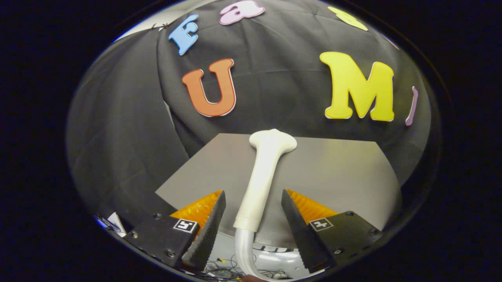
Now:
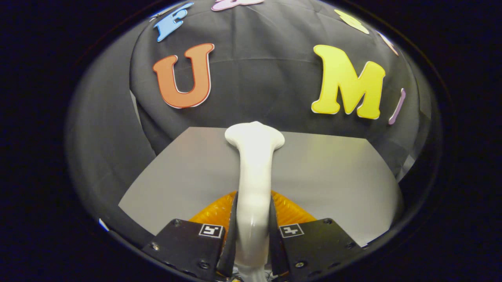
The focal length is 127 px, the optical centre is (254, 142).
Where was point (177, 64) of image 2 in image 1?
[203, 78]
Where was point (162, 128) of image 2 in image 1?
[196, 134]
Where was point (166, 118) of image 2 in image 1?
[198, 125]
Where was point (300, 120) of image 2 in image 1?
[316, 126]
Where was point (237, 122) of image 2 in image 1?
[259, 129]
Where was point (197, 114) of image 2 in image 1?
[226, 122]
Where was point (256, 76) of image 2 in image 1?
[274, 88]
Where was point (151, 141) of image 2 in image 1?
[185, 145]
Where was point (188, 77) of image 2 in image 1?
[215, 90]
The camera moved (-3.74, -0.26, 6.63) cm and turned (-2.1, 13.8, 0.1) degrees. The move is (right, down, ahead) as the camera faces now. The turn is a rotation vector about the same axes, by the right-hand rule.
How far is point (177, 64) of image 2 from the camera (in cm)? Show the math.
In image 1: (203, 78)
Lens distortion: too large to triangulate
Depth ≈ 30.2 cm
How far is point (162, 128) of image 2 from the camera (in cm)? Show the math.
In image 1: (196, 134)
Lens distortion: too large to triangulate
Depth ≈ 45.5 cm
